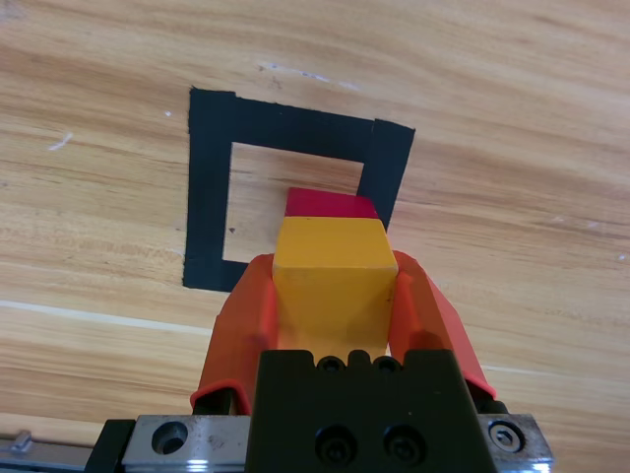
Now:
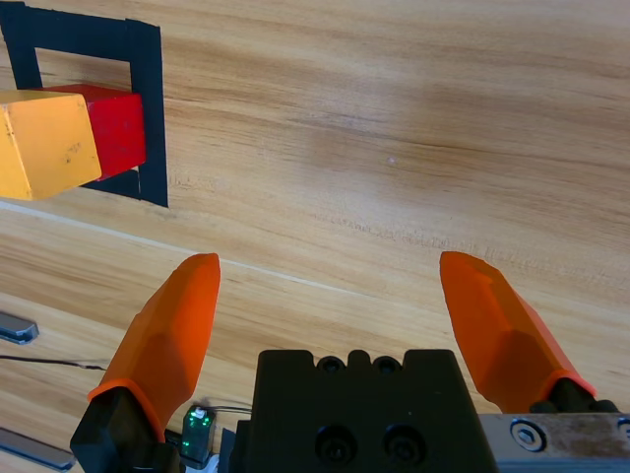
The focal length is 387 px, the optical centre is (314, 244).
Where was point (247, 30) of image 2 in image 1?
[517, 139]
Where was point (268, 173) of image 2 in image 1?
[494, 273]
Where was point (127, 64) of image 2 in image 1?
[360, 165]
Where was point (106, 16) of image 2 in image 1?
[349, 114]
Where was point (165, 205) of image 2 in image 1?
hidden
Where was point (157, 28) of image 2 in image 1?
[412, 130]
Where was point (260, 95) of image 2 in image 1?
[510, 200]
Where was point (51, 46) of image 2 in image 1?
[259, 142]
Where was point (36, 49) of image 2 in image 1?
[235, 144]
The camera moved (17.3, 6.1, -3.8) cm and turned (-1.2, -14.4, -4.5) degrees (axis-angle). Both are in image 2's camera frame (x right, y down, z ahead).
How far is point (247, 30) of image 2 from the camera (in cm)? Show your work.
Match in image 1: (517, 139)
Lens distortion: small
Without the rotation = (517, 139) rotated by (1.2, 14.4, 4.5) degrees = (676, 132)
Parallax in x = 676 − 247 = 429 px
Pixels from centre = 676 − 314 = 362 px
Depth = (focal length × move right − pixels from centre × move ahead) ÷ parallax = (387 × 17.3 − 362 × (-3.8)) ÷ 429 = (6695.1 − (-1375.6)) ÷ 429 = 8070.7 ÷ 429 = 18.8 cm
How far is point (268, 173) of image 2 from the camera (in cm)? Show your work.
Match in image 1: (494, 273)
Lens distortion: small
Without the rotation = (494, 273) rotated by (1.2, 14.4, 4.5) degrees = (627, 290)
Parallax in x = 627 − 268 = 359 px
Pixels from centre = 627 − 314 = 313 px
Depth = (focal length × move right − pixels from centre × move ahead) ÷ parallax = (387 × 17.3 − 313 × (-3.8)) ÷ 359 = (6695.1 − (-1189.4)) ÷ 359 = 7884.5 ÷ 359 = 22.0 cm
